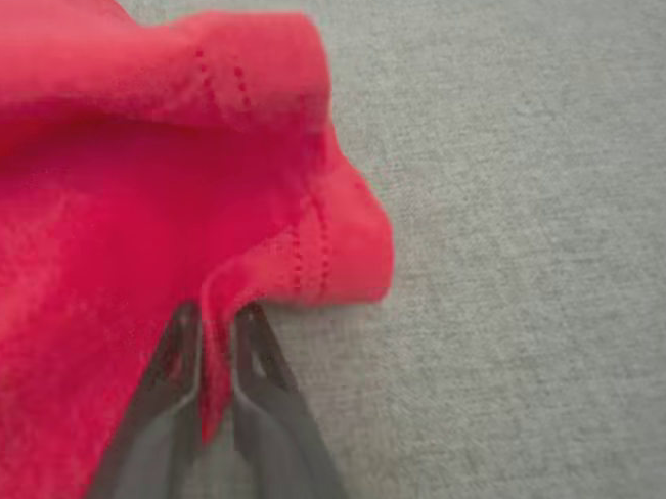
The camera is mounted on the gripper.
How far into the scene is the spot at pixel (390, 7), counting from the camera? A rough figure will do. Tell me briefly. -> Maybe 0.18 meters.
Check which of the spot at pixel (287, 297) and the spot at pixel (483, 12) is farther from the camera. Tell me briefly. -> The spot at pixel (483, 12), I'd say.
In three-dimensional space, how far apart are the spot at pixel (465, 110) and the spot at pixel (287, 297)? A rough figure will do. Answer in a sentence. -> My estimate is 0.08 meters.
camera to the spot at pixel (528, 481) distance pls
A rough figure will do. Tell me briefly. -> Close to 0.09 meters.
